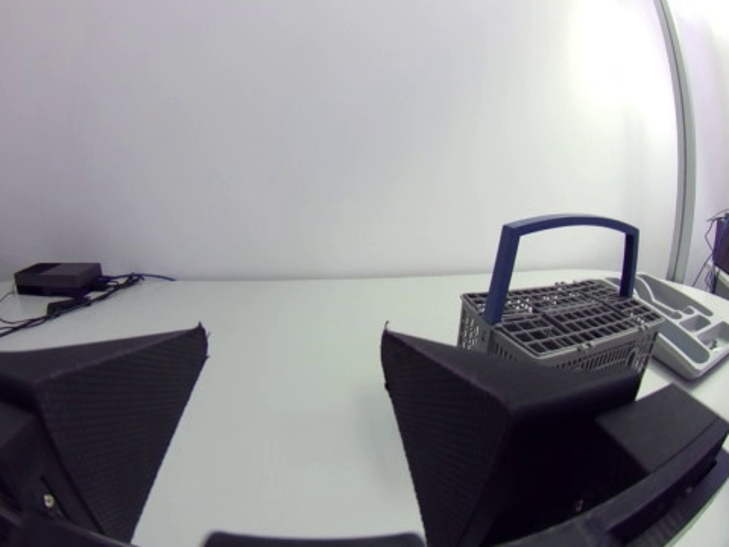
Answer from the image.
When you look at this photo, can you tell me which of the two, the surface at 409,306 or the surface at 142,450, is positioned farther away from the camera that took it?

the surface at 409,306

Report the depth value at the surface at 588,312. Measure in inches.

12.3 inches

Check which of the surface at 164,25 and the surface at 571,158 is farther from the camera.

the surface at 571,158

